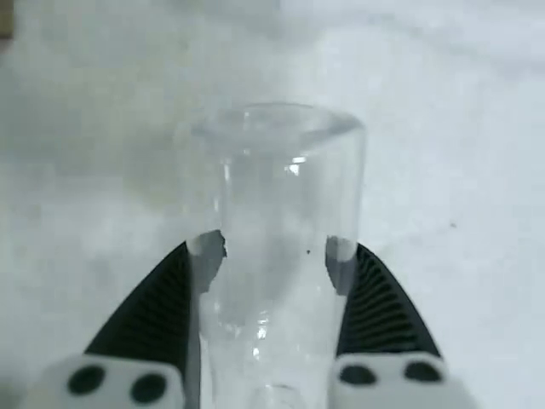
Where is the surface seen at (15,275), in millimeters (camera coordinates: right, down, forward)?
(-103, 28, 150)

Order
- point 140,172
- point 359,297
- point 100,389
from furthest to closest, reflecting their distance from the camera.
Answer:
point 140,172, point 359,297, point 100,389

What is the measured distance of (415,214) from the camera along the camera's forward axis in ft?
0.45

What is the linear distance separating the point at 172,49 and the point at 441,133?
3.52 inches

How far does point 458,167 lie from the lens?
12.9 cm

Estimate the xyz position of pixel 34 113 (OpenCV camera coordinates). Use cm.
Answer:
(-8.1, -3.0, 12.6)

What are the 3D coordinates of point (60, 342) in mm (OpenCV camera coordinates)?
(-92, 57, 161)

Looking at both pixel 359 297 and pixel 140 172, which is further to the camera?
pixel 140 172

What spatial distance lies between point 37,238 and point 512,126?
17.1 centimetres

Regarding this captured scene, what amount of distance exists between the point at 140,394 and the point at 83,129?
0.09 metres

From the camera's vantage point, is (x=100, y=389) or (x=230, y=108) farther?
(x=230, y=108)

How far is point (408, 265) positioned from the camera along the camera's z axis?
143mm

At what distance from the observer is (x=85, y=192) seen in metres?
0.14

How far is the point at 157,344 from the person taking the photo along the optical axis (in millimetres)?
85

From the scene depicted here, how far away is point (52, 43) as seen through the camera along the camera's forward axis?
0.390ft

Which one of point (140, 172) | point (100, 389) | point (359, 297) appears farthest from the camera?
point (140, 172)

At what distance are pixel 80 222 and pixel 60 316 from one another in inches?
1.76

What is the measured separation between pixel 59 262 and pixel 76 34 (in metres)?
0.08

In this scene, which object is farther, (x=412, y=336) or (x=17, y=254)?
(x=17, y=254)

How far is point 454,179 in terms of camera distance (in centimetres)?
13.1

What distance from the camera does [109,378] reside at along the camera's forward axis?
0.233ft

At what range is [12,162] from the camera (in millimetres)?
132
